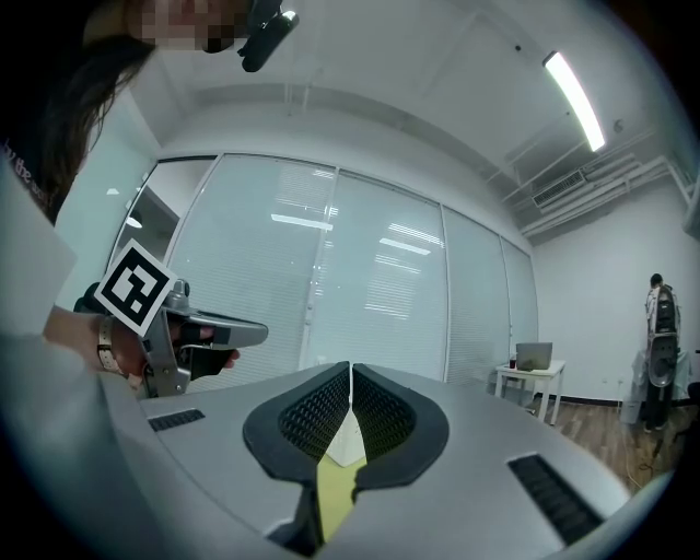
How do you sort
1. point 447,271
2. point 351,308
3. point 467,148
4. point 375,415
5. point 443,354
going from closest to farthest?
1. point 375,415
2. point 351,308
3. point 443,354
4. point 447,271
5. point 467,148

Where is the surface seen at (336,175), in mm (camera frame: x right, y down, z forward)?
(-123, -875, 1230)

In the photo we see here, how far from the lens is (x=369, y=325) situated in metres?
1.056

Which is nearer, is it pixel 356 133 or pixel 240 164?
pixel 240 164

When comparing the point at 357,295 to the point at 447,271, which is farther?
the point at 447,271

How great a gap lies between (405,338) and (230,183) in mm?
1767

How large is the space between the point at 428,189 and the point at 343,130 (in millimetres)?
1091

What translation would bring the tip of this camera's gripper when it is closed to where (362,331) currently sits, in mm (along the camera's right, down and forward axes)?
(80, 277, 929)

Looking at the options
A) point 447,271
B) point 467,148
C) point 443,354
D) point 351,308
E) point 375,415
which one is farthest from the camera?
point 467,148

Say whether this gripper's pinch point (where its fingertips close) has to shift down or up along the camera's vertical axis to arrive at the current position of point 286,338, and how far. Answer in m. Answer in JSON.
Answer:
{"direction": "down", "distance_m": 0.288}

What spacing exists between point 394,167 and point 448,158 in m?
1.155

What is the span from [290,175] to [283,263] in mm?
741

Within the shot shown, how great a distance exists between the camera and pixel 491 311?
138.1cm

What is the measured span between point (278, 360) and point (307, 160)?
1.520 meters

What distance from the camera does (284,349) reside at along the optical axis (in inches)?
35.20

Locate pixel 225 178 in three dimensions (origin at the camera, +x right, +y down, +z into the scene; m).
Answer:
(-0.996, -0.813, 1.000)

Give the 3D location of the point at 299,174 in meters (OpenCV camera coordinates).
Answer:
(-0.418, -0.855, 1.158)

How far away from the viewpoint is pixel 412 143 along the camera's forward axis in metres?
1.624

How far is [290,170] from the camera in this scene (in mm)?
1149

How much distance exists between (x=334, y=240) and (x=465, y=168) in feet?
7.645

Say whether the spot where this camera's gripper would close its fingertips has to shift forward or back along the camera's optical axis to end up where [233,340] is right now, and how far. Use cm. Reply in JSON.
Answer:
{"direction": "forward", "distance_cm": 5.1}

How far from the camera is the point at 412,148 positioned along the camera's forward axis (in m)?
1.596

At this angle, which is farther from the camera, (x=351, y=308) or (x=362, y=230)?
(x=362, y=230)

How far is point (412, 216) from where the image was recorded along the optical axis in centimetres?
135.2

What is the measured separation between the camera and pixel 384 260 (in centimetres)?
118.3

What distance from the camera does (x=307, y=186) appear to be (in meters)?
1.153

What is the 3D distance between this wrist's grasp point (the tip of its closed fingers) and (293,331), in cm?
92.3
